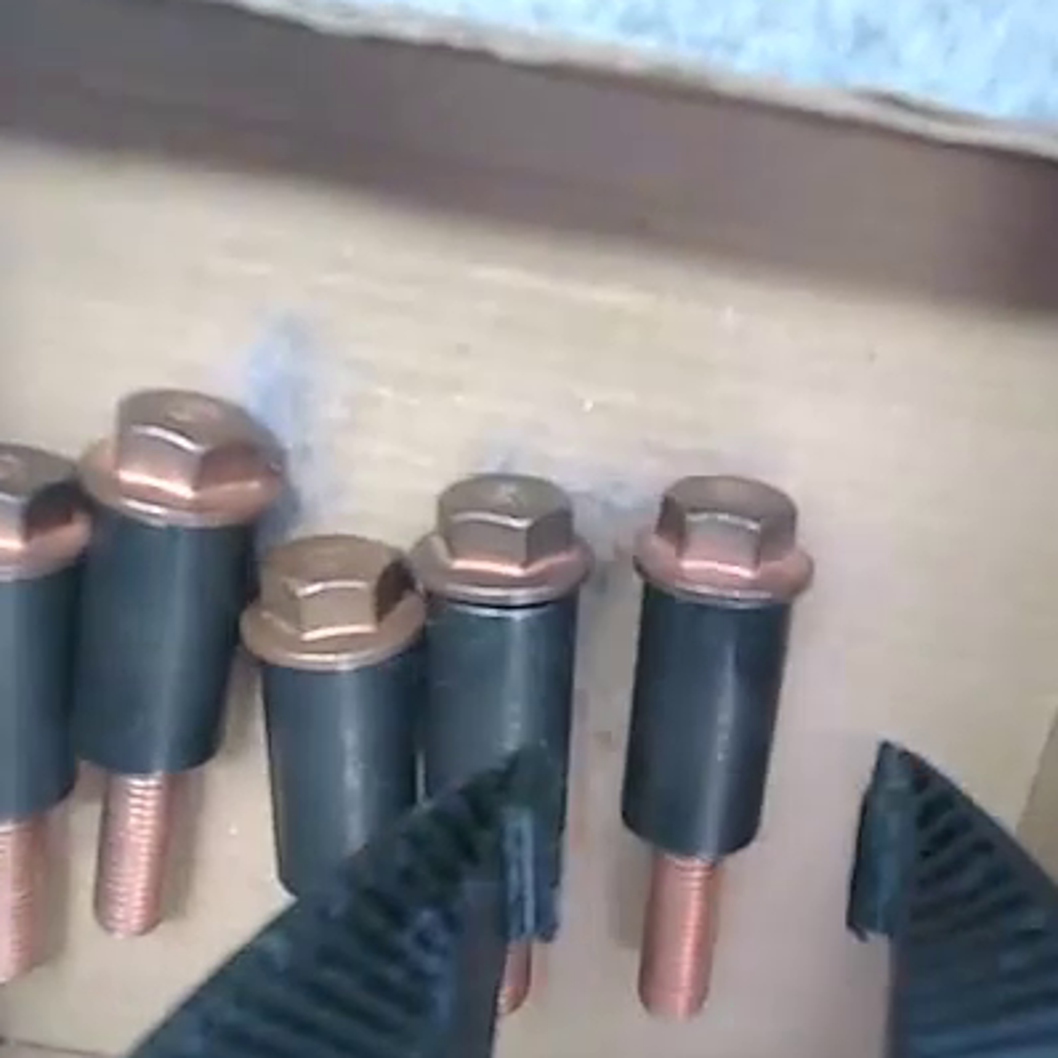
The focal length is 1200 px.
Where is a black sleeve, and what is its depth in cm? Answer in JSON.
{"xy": [703, 708], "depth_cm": 13.6}
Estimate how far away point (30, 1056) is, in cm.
17.9
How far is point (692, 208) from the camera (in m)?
0.134
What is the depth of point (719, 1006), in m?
0.176
